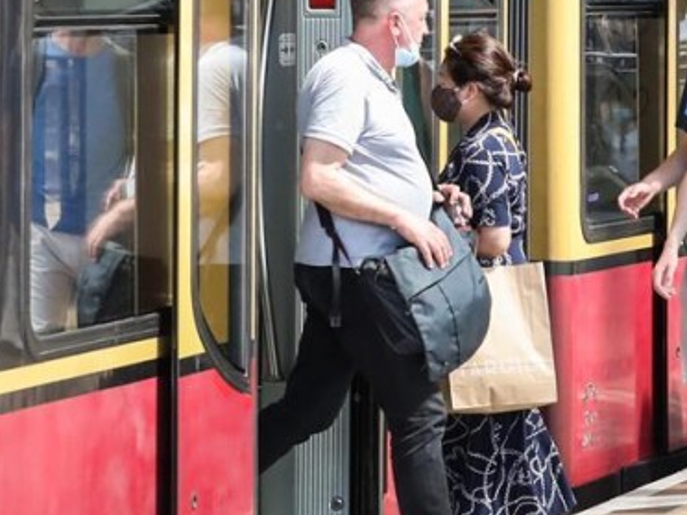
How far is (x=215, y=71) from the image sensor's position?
15360 millimetres

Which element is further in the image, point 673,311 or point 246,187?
point 673,311

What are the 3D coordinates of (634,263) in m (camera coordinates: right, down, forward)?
(0.97, 0.02, 21.58)

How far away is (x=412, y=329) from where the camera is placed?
1596 cm

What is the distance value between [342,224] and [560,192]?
14.9 feet

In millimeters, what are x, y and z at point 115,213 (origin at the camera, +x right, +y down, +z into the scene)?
(-514, -100, 14615)

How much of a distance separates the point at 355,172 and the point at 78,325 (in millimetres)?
1819

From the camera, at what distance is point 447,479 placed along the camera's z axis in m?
17.3

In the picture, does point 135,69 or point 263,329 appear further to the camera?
point 263,329

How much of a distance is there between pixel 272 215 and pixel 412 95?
0.68 metres

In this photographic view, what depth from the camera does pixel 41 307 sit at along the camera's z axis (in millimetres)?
13930

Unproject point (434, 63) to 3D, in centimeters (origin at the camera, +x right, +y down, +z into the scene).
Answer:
(26, -54, 1815)

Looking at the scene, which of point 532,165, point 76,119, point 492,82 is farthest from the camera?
point 532,165

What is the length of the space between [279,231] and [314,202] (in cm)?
172

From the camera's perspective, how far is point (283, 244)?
692 inches

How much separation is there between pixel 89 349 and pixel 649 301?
25.5 feet

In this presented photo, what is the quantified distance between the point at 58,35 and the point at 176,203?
3.39 ft

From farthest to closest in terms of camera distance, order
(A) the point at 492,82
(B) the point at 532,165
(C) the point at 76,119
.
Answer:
(B) the point at 532,165 > (A) the point at 492,82 > (C) the point at 76,119

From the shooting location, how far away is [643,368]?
21.8m

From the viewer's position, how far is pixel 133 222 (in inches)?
582

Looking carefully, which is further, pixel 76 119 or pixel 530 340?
pixel 530 340

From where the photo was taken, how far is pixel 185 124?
1501 centimetres

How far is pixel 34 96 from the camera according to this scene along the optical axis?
13.8 m
